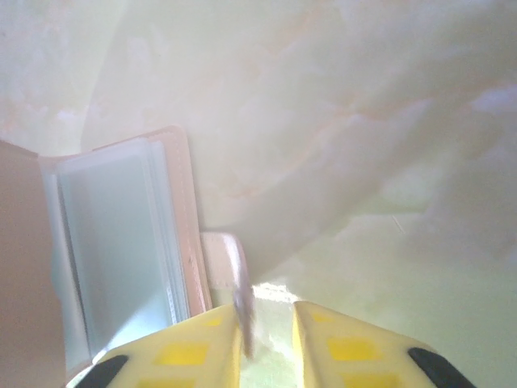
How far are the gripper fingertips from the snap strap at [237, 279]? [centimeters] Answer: 2.5
